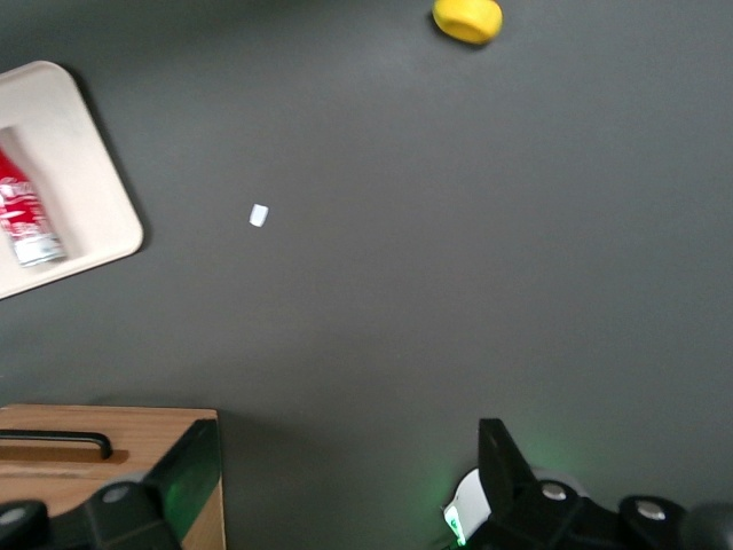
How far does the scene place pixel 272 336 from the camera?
2.203ft

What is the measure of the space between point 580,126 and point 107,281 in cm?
71.4

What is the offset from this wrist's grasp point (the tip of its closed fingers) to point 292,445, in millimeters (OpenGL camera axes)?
(-119, -223, -562)

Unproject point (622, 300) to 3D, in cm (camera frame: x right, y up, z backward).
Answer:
(38.0, -3.8, -66.6)

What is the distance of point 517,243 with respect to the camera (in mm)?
643

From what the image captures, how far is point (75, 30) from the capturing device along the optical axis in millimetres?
568

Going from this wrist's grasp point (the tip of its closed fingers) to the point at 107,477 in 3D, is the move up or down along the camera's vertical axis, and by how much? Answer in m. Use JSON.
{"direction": "down", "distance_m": 0.194}

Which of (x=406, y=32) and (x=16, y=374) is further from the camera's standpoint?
(x=16, y=374)

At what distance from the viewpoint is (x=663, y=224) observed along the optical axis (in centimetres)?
63.8

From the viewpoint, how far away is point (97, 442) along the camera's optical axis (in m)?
0.56

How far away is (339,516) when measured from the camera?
0.75 metres

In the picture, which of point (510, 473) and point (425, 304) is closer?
point (510, 473)

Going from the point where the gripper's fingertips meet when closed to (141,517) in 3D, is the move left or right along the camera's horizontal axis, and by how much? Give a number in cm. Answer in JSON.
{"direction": "left", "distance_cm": 3.5}

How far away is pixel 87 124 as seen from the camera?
59.3 centimetres

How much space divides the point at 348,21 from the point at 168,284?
445 mm

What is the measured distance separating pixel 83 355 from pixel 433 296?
0.55 m

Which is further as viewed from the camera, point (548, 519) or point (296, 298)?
point (296, 298)

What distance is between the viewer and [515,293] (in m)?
0.66

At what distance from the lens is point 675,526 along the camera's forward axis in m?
0.08

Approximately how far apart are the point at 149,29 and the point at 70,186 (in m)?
0.24

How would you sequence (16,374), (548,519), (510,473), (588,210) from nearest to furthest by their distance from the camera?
(548,519) < (510,473) < (588,210) < (16,374)

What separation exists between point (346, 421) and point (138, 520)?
65.3 centimetres

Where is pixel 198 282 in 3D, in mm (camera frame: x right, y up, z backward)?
(-256, -10, -650)

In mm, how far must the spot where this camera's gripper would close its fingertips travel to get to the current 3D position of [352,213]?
494

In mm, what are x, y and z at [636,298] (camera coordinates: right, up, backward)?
(401, -35, -665)

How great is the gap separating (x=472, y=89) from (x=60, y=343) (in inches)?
28.10

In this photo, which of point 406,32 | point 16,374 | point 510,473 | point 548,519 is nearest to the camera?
point 548,519
